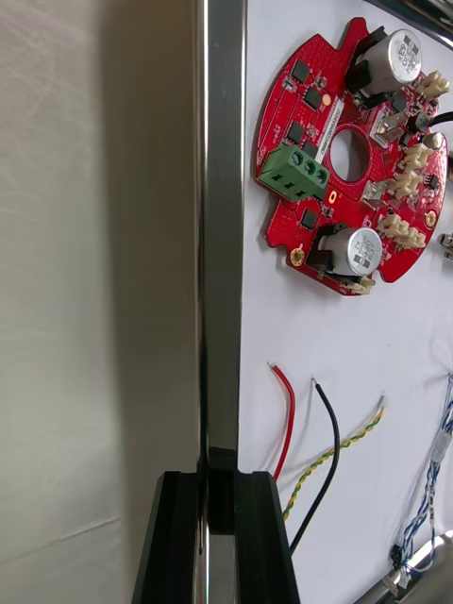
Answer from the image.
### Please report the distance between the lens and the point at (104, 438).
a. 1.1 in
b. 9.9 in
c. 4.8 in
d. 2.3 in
c. 4.8 in

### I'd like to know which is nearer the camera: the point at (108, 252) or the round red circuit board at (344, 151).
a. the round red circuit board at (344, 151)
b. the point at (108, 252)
b. the point at (108, 252)

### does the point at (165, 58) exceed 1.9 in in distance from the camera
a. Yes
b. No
a. Yes

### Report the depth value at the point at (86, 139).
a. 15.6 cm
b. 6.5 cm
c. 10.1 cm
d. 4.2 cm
c. 10.1 cm

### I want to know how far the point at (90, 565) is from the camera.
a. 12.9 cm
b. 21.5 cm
a. 12.9 cm

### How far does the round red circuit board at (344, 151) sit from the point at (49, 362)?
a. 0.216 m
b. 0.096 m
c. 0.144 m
c. 0.144 m

